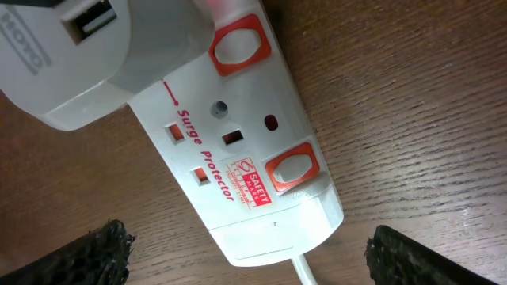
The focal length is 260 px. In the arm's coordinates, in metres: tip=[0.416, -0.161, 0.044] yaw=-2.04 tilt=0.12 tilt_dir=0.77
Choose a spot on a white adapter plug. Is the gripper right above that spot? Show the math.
White adapter plug: at (87, 55)
Where the gripper would land: (257, 199)
Error right in the image ≈ -0.040 m
Error up in the image ≈ 0.064 m
Image right, in the arm's axes = (cos(yaw), sin(yaw)) = (cos(-2.04), sin(-2.04)) = (-0.452, -0.892)
Image up, in the arm's axes = (-sin(yaw), cos(yaw)) = (0.892, -0.452)
Move = error right · image right + error up · image up = -0.040 · (-0.452, -0.892) + 0.064 · (0.892, -0.452) = (0.075, 0.007) m
New position = tip + move = (0.416, -0.161) + (0.075, 0.007) = (0.491, -0.154) m
Distance to move = √(0.075² + 0.007²) = 0.075 m
Lined up (within 0.02 m)? 0.075 ≥ 0.02, so no
